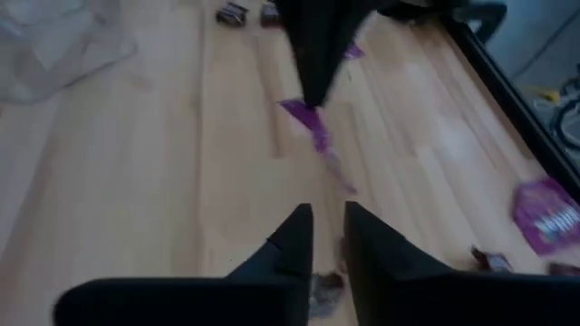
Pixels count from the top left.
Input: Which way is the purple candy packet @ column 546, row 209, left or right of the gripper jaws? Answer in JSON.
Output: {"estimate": "right"}
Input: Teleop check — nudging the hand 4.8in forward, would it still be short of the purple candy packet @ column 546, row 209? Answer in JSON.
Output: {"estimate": true}
